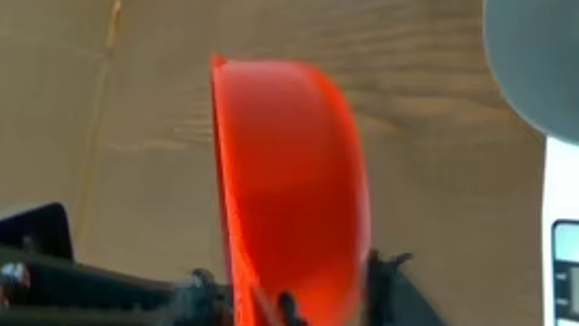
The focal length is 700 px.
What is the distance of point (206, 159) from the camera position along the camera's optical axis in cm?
64.1

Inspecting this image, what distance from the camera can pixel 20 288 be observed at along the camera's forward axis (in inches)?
6.04

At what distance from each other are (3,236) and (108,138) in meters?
0.70

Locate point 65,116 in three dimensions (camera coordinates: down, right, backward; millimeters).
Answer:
(-62, -296, -908)

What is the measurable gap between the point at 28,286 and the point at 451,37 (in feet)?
1.01

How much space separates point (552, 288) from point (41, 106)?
2.426ft

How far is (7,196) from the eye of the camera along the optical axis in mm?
867

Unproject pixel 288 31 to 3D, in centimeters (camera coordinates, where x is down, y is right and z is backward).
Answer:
(-10.8, -0.1, -56.0)

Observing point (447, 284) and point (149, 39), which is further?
point (149, 39)

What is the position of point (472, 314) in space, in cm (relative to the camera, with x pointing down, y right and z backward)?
(7.5, 9.3, -36.5)

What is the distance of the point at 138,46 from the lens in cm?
85.0

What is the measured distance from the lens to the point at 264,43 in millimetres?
587

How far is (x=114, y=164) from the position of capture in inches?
33.12

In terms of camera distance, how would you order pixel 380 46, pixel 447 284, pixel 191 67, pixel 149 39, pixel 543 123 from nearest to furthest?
pixel 543 123 → pixel 447 284 → pixel 380 46 → pixel 191 67 → pixel 149 39

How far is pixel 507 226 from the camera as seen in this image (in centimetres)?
35.4

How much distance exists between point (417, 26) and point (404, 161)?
0.09 m

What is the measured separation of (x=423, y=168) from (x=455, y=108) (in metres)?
0.04

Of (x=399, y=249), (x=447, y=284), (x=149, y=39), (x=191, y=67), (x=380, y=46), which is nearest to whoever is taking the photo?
(x=447, y=284)

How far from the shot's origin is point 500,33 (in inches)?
10.66

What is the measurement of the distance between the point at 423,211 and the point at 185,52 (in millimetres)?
397

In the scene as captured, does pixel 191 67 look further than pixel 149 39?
No

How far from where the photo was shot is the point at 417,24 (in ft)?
1.41

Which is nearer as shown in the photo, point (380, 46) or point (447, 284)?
point (447, 284)
